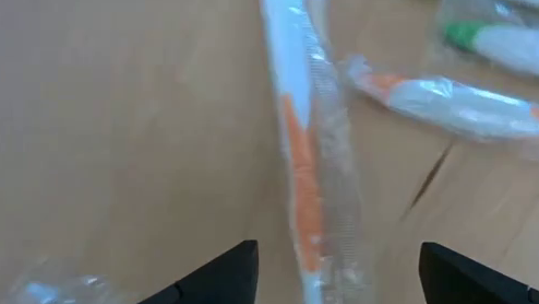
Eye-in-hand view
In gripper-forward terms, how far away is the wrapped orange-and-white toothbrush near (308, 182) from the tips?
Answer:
about 2.3 centimetres
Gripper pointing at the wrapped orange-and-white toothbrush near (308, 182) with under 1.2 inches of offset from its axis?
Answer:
yes
